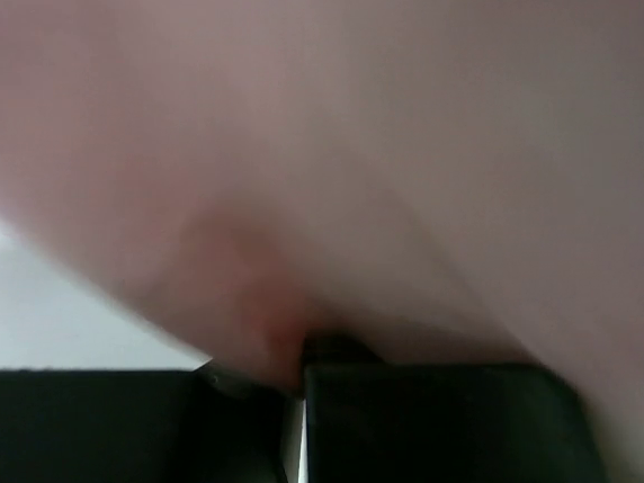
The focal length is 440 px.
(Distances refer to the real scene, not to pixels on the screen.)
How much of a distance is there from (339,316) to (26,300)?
16.8 centimetres

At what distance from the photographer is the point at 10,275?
19.4 cm

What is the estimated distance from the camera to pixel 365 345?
0.096 metres

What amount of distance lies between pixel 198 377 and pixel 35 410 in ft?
0.040

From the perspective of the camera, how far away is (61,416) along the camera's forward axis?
0.032 meters

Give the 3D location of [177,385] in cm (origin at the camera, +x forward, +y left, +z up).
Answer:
(3.4, 1.1, -1.1)

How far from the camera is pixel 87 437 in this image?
0.031 meters

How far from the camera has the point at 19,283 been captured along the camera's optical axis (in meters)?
0.196

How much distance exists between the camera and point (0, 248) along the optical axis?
0.622 ft

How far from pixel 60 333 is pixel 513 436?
225 mm

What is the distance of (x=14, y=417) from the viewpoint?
3.2 cm

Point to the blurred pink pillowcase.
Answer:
[357, 143]

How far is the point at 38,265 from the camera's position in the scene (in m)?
0.193

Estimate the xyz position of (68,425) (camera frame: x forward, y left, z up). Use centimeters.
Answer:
(3.2, 1.8, -1.3)

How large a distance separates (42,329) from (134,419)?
0.693 ft
